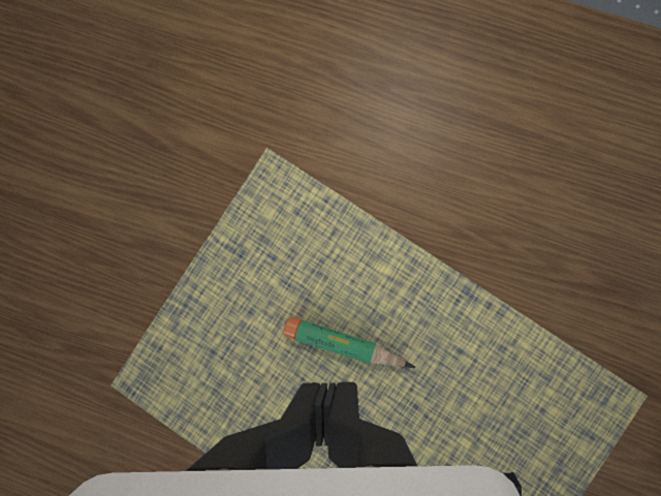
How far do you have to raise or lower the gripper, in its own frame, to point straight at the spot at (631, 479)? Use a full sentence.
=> To bring the jaws onto the spot at (631, 479) vertically in the wrist view, the gripper should travel 4.1 inches down.
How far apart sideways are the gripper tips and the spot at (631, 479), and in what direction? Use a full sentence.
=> The left-right offset of the spot at (631, 479) with respect to the end effector is 7.6 inches right.
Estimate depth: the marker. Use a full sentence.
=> The camera sees the marker at a depth of 10.1 inches.
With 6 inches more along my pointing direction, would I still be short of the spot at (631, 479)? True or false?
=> False
